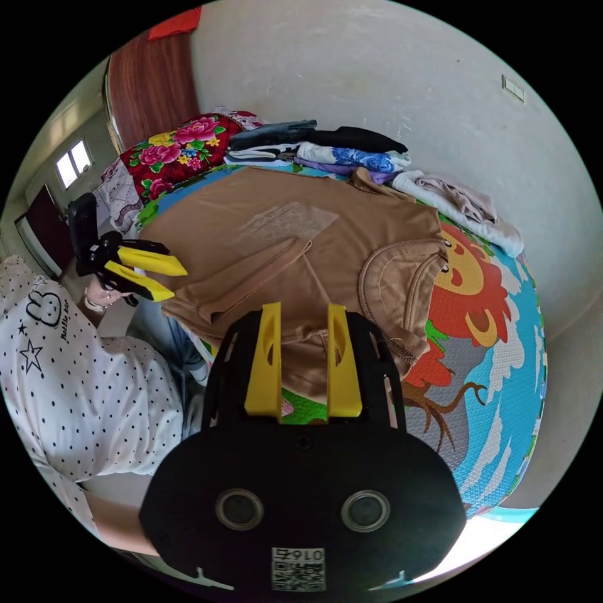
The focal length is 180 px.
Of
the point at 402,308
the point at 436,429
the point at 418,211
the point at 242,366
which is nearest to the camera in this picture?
the point at 242,366

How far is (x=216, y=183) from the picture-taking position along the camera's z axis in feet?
1.83

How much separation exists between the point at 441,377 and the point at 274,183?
0.66 metres

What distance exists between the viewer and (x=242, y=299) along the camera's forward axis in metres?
0.26

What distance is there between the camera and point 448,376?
0.18m

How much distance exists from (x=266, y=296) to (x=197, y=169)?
0.90 m

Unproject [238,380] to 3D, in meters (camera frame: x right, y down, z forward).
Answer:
(-0.028, 0.031, 0.068)

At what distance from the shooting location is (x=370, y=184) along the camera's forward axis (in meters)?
0.41

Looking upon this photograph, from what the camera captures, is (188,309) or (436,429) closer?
(436,429)

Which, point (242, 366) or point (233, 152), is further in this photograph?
point (233, 152)

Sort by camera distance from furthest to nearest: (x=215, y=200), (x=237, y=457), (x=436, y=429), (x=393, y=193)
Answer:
(x=215, y=200)
(x=393, y=193)
(x=436, y=429)
(x=237, y=457)

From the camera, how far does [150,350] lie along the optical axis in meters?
0.36

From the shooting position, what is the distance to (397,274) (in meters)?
0.27

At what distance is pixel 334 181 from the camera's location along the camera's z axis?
481 mm

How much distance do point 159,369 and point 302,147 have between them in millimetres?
887

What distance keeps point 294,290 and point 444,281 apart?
0.881 feet

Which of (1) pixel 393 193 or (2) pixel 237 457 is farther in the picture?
(1) pixel 393 193

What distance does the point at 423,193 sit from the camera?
41.9cm

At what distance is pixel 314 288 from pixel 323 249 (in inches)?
3.59

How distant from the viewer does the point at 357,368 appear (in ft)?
0.24

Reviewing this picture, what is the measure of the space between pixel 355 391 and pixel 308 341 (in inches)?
6.10

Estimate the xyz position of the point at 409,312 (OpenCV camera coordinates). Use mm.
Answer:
(148, 8, 222)

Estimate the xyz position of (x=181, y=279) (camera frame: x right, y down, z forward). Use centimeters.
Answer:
(-23.2, -5.1, 28.8)
